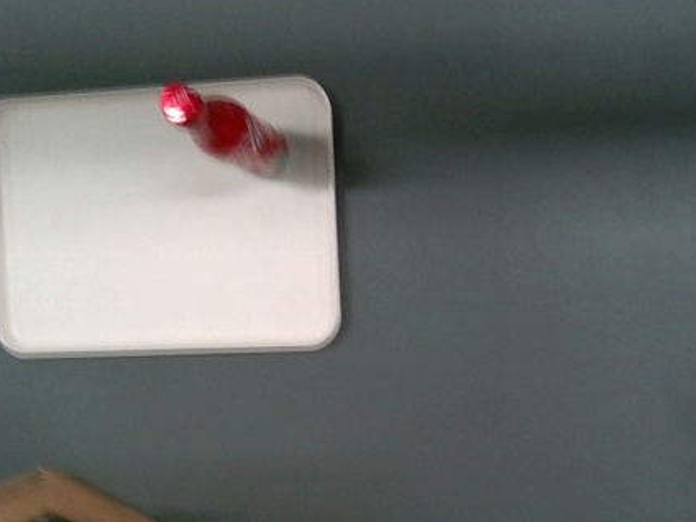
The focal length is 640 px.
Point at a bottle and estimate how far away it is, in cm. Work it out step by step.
Location: (225, 128)
Opposite edges: (208, 153), (234, 101)
Span in pixels = √((234 − 208)² + (153 − 101)²) = 58 px
True span ≈ 4.7 cm
Depth = focal length × true span ÷ span in pixels = 640 × 4.7 ÷ 58 = 51.9 cm
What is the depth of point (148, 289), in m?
0.654
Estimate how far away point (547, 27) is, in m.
0.598
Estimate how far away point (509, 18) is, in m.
0.601
